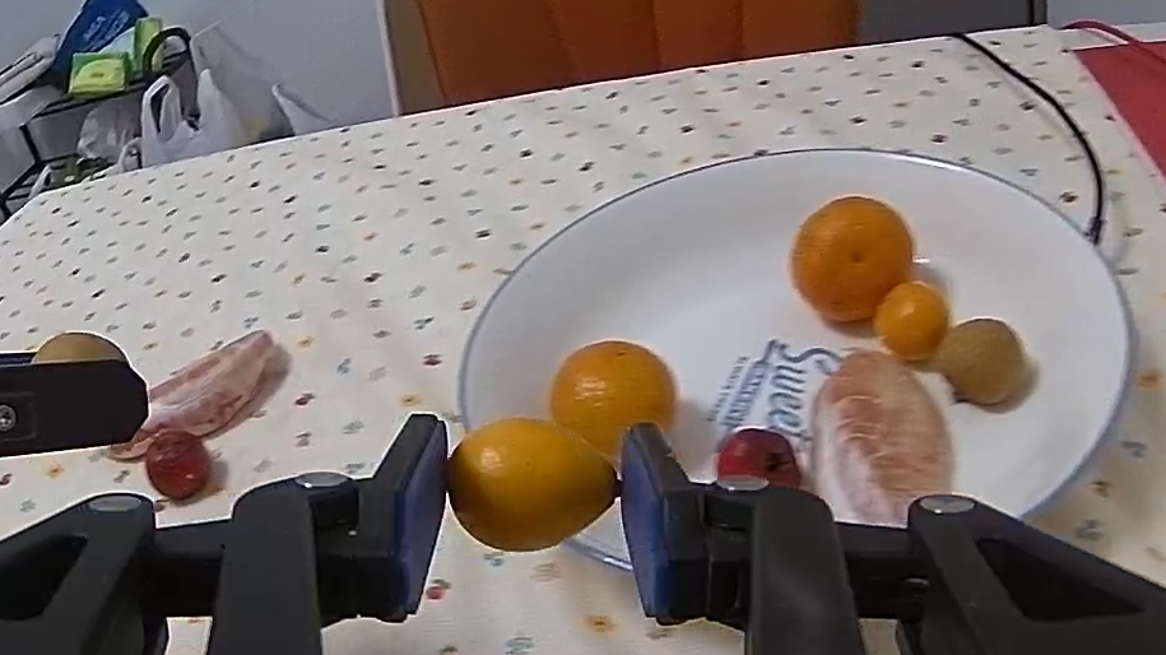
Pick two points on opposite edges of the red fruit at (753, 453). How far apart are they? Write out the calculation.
True size: about 2.3 cm
Edge pixels: (717, 449), (797, 459)
Apparent size = sqrt((797 - 717)^2 + (459 - 449)^2) = 81 px
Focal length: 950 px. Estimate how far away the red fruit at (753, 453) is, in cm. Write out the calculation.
Distance = focal length * true size / apparent size = 950 * 2.3 / 81 = 27.0 cm
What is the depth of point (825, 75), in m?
0.514
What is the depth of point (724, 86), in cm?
53.3
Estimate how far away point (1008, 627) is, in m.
0.063
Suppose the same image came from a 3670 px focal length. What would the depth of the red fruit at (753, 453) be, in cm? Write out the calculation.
Distance = focal length * true size / apparent size = 3670 * 2.3 / 81 = 104.2 cm
